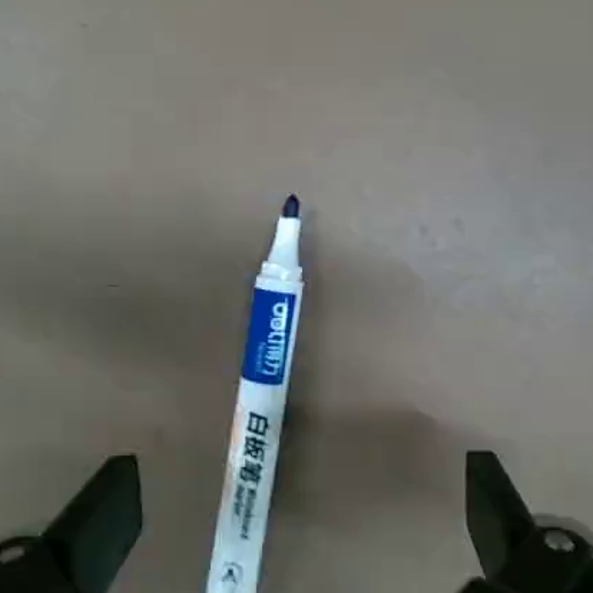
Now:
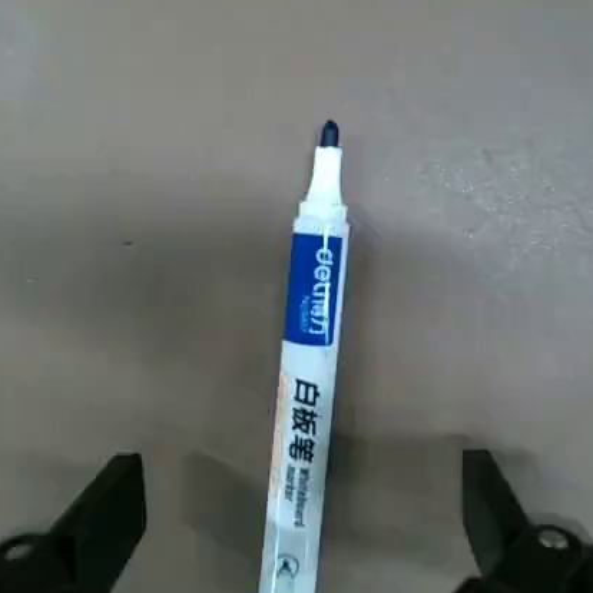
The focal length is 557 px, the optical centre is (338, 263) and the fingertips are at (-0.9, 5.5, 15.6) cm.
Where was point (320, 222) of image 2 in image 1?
[278, 281]
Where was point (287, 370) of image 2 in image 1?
[242, 403]
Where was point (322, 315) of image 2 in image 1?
[276, 359]
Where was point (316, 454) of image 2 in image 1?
[263, 477]
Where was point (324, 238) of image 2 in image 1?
[281, 294]
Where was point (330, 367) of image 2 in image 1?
[280, 401]
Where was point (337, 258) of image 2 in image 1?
[291, 311]
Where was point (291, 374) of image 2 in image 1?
[245, 407]
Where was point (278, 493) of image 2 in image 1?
[228, 508]
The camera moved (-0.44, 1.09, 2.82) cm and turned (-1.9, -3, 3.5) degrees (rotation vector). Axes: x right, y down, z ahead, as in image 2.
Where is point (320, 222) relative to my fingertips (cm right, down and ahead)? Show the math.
Match in image 1: (278, 281)
Lens distortion: small
Corrected for the turn = (278, 281) rotated by (1.9, 3, -3.5) degrees = (308, 265)
Disparity in y = 265 - 222 = 43 px
Pixels from centre = 265 - 263 = 2 px
Depth = (focal length · move down - pixels from centre · move ahead) / disparity = (557 · 1.09 - 2 · 2.82) / 43 = (607.13 - 5.64) / 43 = 601.49 / 43 = 14.0 cm
Right of the camera = (x - centre x) · depth / focal length = (320 - 338) · 14.0 / 557 = -0.5 cm
Down from the camera = (y - centre y) · depth / focal length = (222 - 263) · 14.0 / 557 = -1.0 cm
Offset = (right, down, depth) - fingertips = (-0.5, -1.0, 14.0) - (-0.9, 5.5, 15.6) = (0.4, -6.5, -1.6) cm
Would closing now pinch that exact spot? no
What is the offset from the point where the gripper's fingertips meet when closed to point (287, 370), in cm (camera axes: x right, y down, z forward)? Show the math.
Match in image 1: (242, 403)
Lens distortion: small
Corrected for the turn = (242, 403) rotated by (1.9, 3, -3.5) degrees = (280, 387)
Disparity in y = 387 - 370 = 17 px
Pixels from centre = 387 - 263 = 124 px
Depth = (focal length · move down - pixels from centre · move ahead) / disparity = (557 · 1.09 - 124 · 2.82) / 17 = (607.13 - 349.68) / 17 = 257.45 / 17 = 15.1 cm
Right of the camera = (x - centre x) · depth / focal length = (287 - 338) · 15.1 / 557 = -1.4 cm
Down from the camera = (y - centre y) · depth / focal length = (370 - 263) · 15.1 / 557 = 2.9 cm
Offset = (right, down, depth) - fingertips = (-1.4, 2.9, 15.1) - (-0.9, 5.5, 15.6) = (-0.5, -2.6, -0.5) cm
Would closing now pinch that exact spot? no
